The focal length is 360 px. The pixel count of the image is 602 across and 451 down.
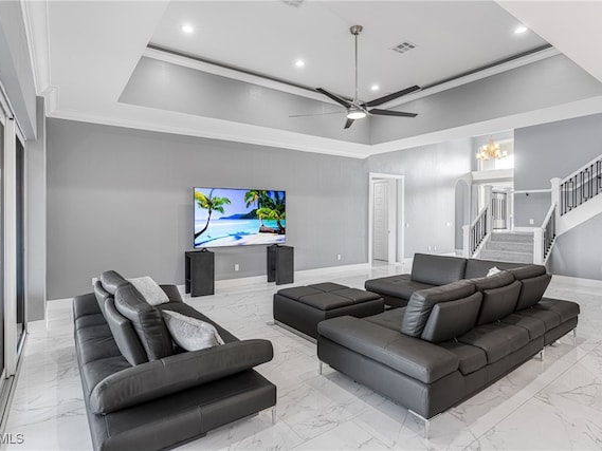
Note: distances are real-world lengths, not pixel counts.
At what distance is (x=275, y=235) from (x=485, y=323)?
4.32 m

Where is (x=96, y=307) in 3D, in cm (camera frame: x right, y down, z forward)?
(-196, 79, 340)

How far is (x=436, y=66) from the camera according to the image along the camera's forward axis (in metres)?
5.45

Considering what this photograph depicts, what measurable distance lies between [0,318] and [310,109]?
5343mm

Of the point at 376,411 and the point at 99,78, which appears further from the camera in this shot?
the point at 99,78

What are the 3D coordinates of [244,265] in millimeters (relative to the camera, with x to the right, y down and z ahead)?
(-1025, 731, 6547)

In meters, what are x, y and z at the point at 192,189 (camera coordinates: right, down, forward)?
(-1.81, -0.60, 5.93)

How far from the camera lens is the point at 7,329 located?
114 inches

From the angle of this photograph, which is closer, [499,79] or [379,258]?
[499,79]

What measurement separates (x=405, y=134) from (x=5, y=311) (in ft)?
20.2

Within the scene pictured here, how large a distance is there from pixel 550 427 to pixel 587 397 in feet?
2.16

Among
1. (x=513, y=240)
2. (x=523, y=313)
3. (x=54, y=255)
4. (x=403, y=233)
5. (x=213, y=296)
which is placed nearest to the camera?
(x=523, y=313)

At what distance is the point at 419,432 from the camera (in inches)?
90.2

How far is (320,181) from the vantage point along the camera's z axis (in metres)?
7.64

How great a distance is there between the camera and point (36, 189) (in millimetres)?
3978

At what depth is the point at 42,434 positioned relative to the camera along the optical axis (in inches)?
86.8

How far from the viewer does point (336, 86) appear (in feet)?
19.9

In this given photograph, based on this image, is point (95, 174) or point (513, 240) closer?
point (95, 174)

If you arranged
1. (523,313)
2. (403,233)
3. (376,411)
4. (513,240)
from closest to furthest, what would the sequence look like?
(376,411) → (523,313) → (513,240) → (403,233)

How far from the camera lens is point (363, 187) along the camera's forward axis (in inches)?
334

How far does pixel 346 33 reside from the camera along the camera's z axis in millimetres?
4412

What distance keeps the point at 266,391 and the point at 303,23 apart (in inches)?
153

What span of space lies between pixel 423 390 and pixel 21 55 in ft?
10.9
